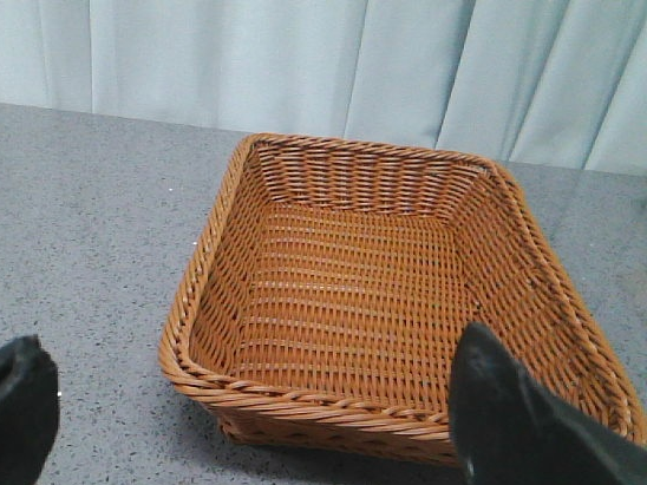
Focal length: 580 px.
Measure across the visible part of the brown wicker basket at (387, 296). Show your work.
Real size ≈ 24.2 cm
Opposite edges: (182, 279), (595, 323)
Size in the image = √((595 − 182)² + (323 − 279)²) = 415 px
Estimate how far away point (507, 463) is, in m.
0.09
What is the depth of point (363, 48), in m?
0.66
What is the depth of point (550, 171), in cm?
70.9
